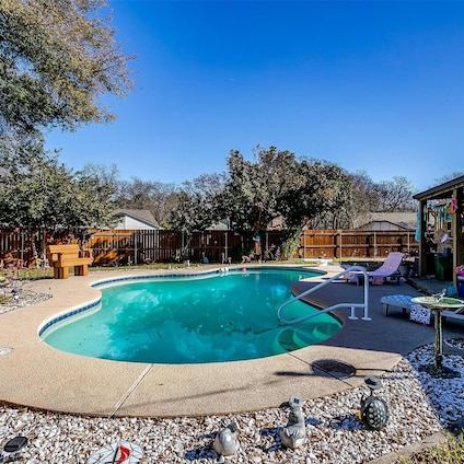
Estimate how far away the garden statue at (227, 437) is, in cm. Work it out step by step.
Opposite edges: (231, 422), (231, 456)
Physical span ≈ 21.8 cm
Span in pixels = 456 - 422 = 34 px
Focal length ≈ 340 px
Distance = focal length × physical span / span in pixels = 340 × 21.8 / 34 = 218.0 cm
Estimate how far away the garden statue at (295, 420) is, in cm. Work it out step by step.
Opposite edges: (299, 398), (286, 447)
Physical span ≈ 35.2 cm
Span in pixels = √((299 - 286)² + (447 - 398)²) = 51 px
Distance = focal length × physical span / span in pixels = 340 × 35.2 / 51 = 234.7 cm
